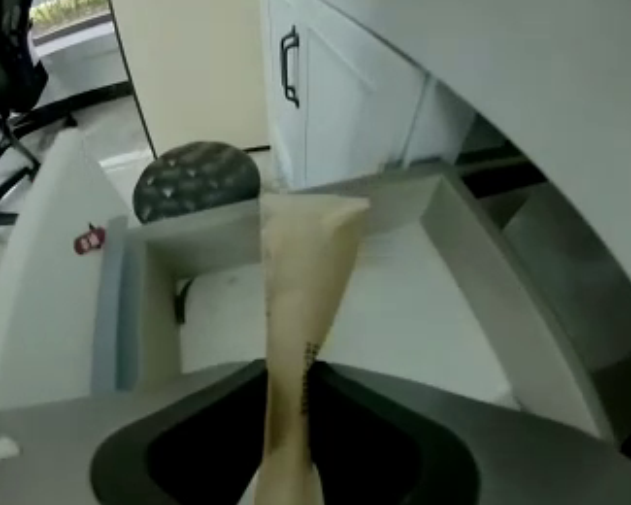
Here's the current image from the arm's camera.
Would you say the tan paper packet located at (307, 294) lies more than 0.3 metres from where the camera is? nope
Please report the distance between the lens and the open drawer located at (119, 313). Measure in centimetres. 14.5 centimetres
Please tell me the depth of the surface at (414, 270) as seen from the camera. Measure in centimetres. 22.5 centimetres
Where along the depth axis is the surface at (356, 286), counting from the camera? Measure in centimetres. 22.1 centimetres
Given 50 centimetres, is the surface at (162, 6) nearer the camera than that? nope
